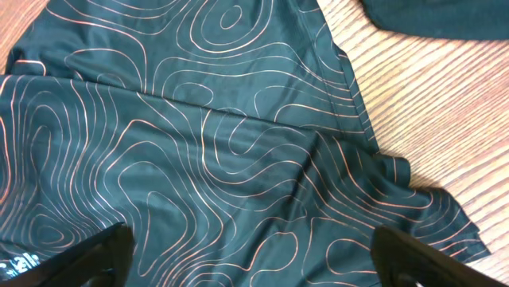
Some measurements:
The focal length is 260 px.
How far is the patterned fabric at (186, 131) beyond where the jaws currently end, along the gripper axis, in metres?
The patterned fabric at (186, 131): 0.183 m.
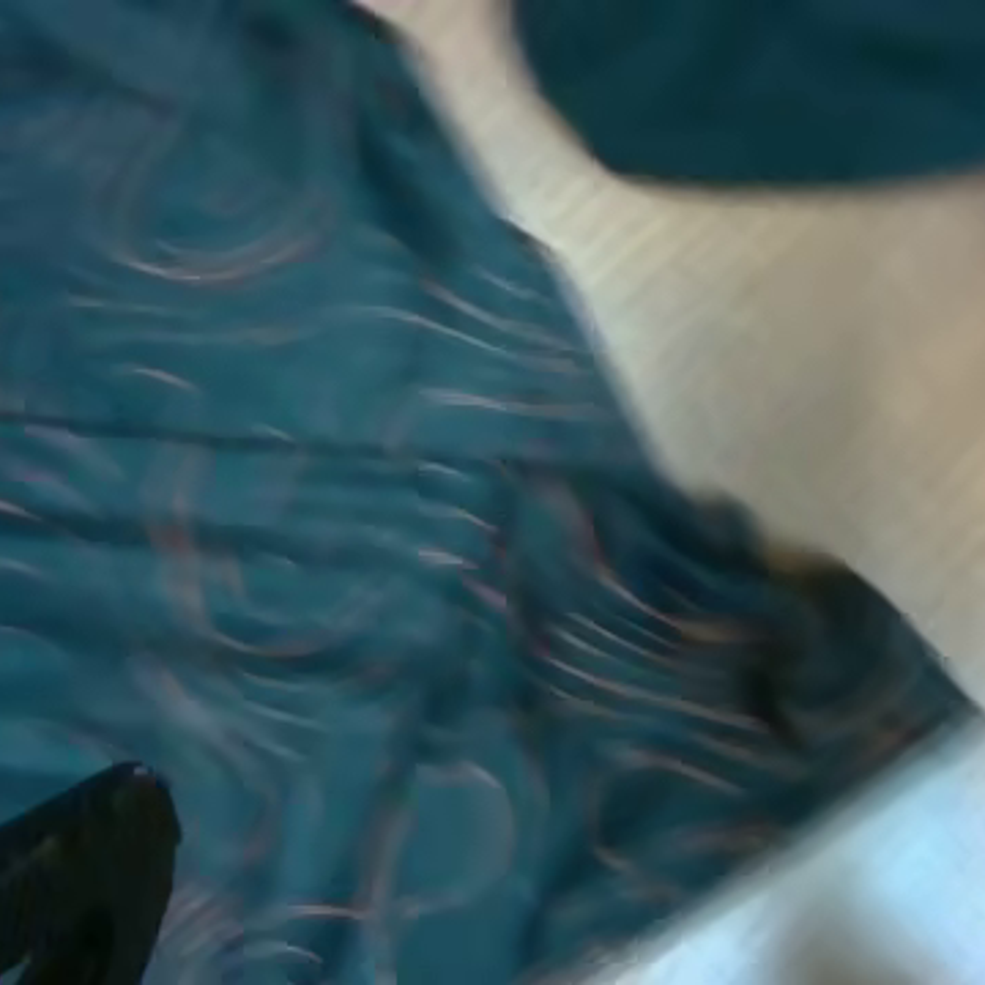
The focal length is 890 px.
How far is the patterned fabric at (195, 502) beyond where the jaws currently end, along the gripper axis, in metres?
The patterned fabric at (195, 502): 0.205 m.
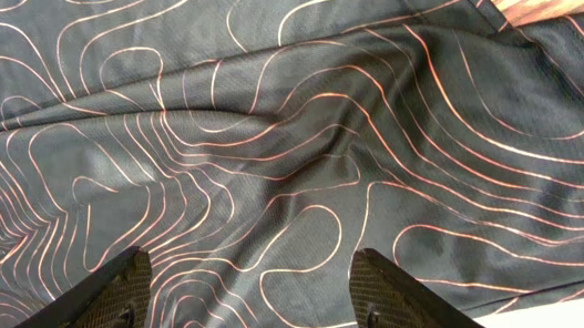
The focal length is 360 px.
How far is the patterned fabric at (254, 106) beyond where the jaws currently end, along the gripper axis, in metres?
The patterned fabric at (254, 106): 0.115 m.
